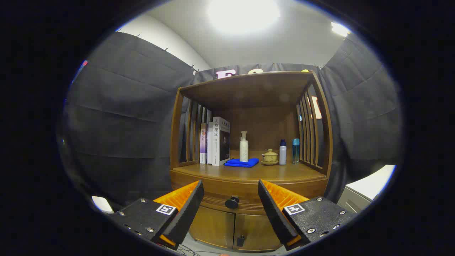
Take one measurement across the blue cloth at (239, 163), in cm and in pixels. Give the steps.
Real span ~ 16.8 cm
Edge pixels: (224, 164), (258, 162)
Apparent span = sqrt((258 - 224)**2 + (164 - 162)**2) = 34 px
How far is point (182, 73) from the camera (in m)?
1.228
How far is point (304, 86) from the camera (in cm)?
36.9
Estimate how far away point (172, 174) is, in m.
0.384
